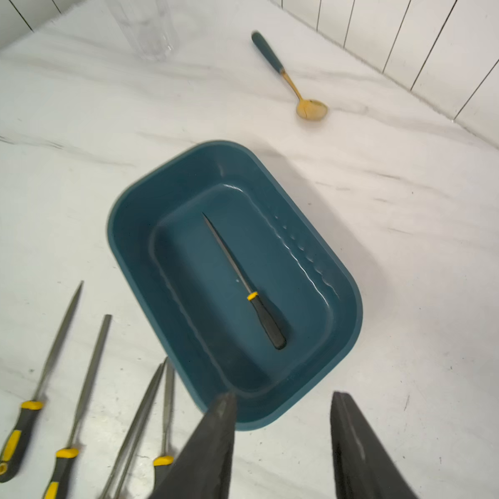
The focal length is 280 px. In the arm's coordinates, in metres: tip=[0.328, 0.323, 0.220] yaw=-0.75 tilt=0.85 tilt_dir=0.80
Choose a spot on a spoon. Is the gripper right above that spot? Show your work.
Spoon: pixel (311, 109)
Going straight down, the gripper lands at: (281, 385)
Gap right in the picture ~ 0.036 m
Gap up in the picture ~ 0.326 m
Picture right, in the arm's axes = (cos(yaw), sin(yaw)) = (cos(-0.75), sin(-0.75)) = (0.732, -0.682)
Picture up, in the arm's axes = (-sin(yaw), cos(yaw)) = (0.682, 0.732)
Move = gap right * picture right + gap up * picture up = 0.036 * (0.732, -0.682) + 0.326 * (0.682, 0.732) = (0.249, 0.214) m
Target = tip + move = (0.328, 0.323) + (0.249, 0.214) = (0.577, 0.537) m
Distance to move = sqrt(0.249**2 + 0.214**2) = 0.328 m
Lined up (within 0.02 m)? 0.328 >= 0.02, so no
